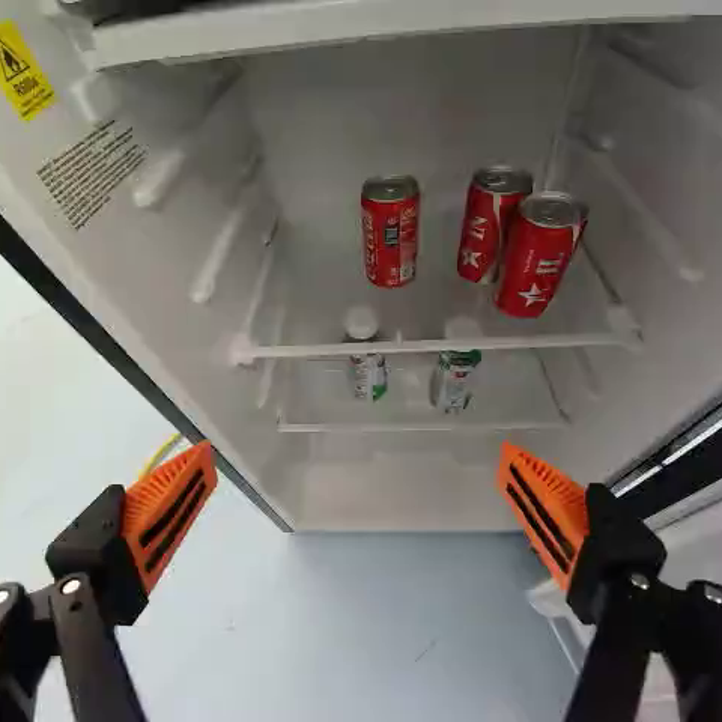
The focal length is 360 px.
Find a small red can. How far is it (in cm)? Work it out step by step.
Position in the image: (545, 232)
Opposite edges: (508, 243), (565, 264)
Size in the image = √((565 − 508)² + (264 − 243)²) = 61 px
True size ≈ 5.1 cm
Distance from the camera = focal length × true size ÷ size in the image = 360 × 5.1 ÷ 61 = 30.1 cm
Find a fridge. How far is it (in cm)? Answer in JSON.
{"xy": [167, 166], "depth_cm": 25.5}
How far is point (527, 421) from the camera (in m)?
0.489
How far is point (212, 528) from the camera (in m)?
0.644
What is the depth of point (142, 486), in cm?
14.0
